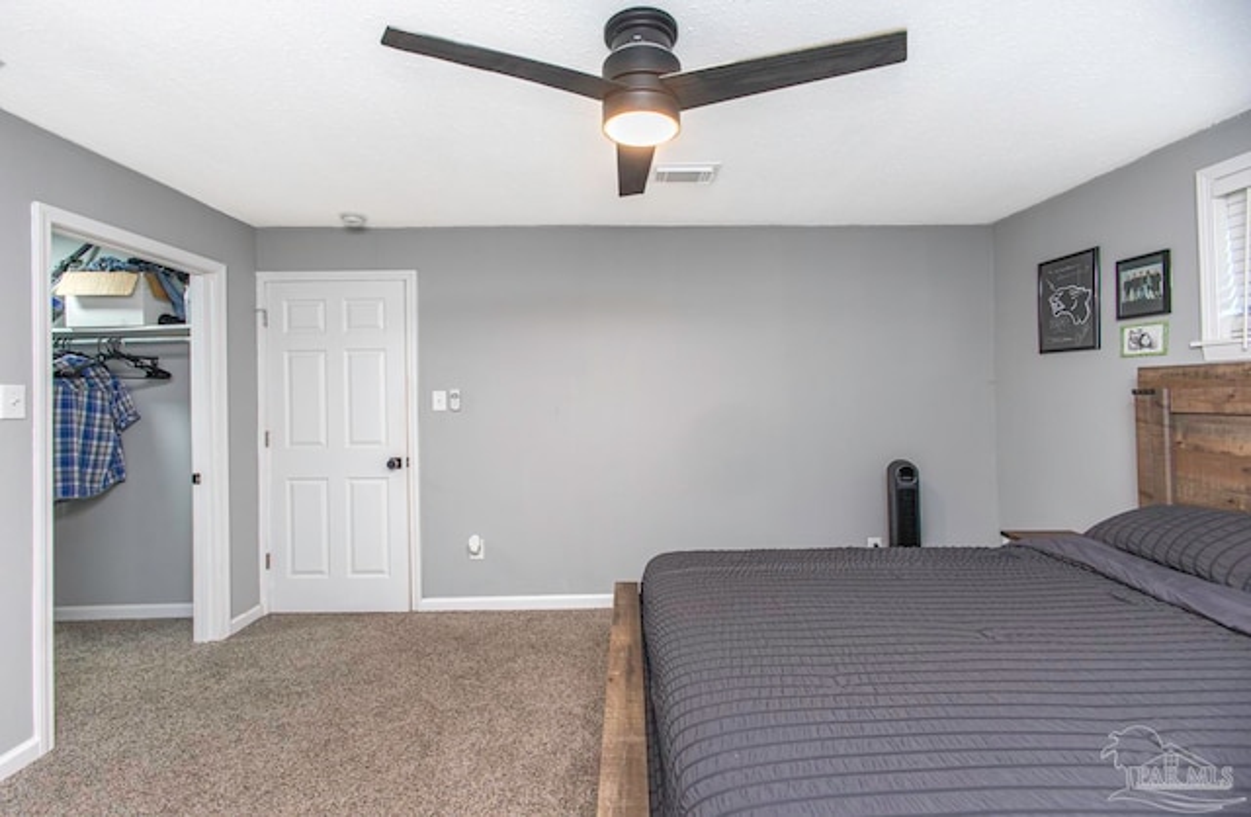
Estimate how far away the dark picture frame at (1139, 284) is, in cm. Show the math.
Endpoints: (1143, 254), (1143, 317)
True span ≈ 29.1 cm
Apparent span = 317 - 254 = 63 px
Focal length ≈ 540 px
Distance = focal length * true span / apparent span = 540 * 29.1 / 63 = 249.4 cm
